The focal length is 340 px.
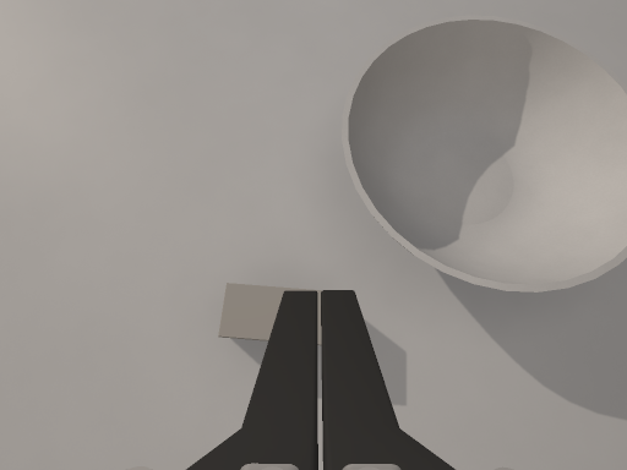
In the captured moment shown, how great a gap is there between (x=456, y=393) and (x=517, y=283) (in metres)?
0.064

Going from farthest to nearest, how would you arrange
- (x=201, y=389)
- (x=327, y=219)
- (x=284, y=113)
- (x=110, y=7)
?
(x=110, y=7), (x=284, y=113), (x=327, y=219), (x=201, y=389)

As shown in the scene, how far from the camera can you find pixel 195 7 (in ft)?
0.768

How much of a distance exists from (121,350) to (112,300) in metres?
0.026

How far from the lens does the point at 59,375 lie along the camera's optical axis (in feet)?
0.534

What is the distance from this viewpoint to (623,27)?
0.760 feet

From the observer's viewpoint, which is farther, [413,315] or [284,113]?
[284,113]

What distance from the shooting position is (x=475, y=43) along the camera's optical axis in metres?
0.183

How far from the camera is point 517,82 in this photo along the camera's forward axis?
18.9 cm

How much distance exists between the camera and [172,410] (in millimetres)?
159

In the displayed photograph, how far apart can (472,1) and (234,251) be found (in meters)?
0.238

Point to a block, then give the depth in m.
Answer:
(254,311), 0.151 m

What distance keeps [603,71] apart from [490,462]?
0.193 m

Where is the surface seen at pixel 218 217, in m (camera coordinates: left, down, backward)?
(0.053, -0.010, -0.188)

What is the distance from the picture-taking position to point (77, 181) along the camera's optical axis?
0.194 metres

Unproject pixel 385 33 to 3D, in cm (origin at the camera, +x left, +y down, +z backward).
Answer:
(-4.8, -13.6, -22.9)

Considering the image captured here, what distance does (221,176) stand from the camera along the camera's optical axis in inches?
7.69

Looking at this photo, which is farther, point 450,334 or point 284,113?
point 284,113
